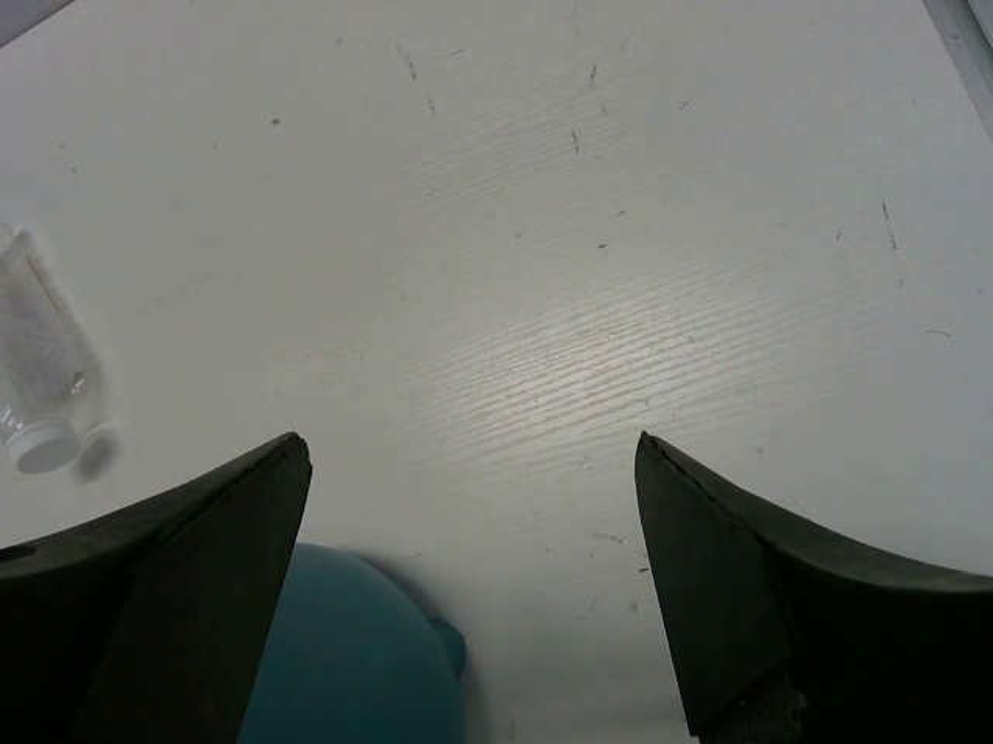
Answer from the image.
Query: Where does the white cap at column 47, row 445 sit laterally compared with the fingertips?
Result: 30.2 centimeters to the left
